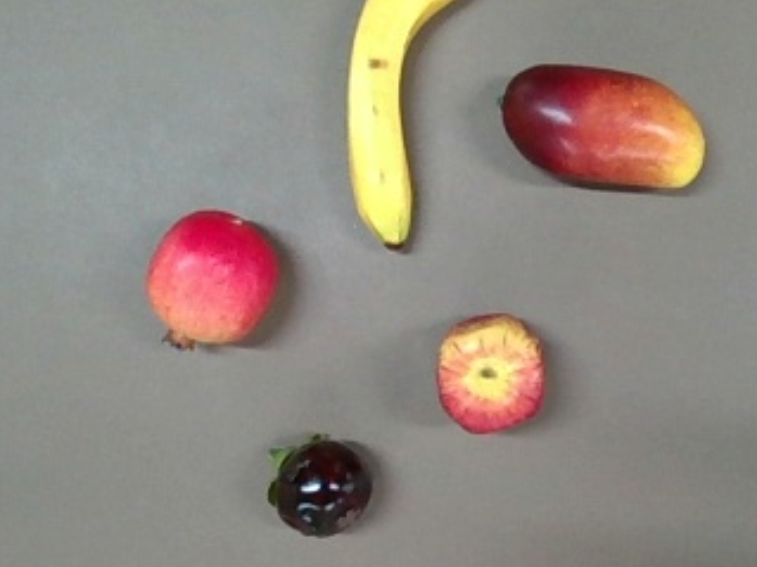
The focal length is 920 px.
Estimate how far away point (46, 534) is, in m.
0.616
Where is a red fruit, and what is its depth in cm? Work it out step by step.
Position in the image: (212, 276)
Opposite edges: (212, 212), (212, 342)
Apparent span = 342 − 212 = 130 px
Actual span ≈ 7.7 cm
Depth = focal length × actual span ÷ apparent span = 920 × 7.7 ÷ 130 = 54.5 cm
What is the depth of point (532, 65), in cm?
56.9
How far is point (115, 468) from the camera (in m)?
0.609
